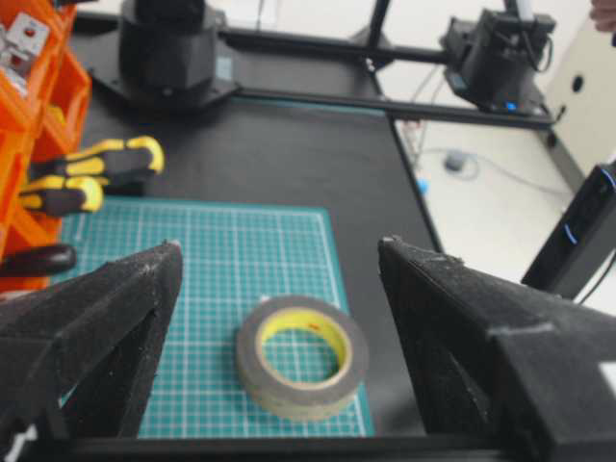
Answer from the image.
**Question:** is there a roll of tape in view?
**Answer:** Yes, a roll of tape is lying flat on the green mat.

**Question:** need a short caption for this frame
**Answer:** A wrist camera view of a black table with a roll of tape on a green gridded mat and yellow-and-black handled tools beside orange bins.

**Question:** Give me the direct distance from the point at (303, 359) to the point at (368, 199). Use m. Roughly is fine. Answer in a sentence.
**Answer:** The distance of the point at (303, 359) from the point at (368, 199) is about 0.25 m.

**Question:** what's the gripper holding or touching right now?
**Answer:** Nothing that I can see; the jaws are open with no object gripped between them.

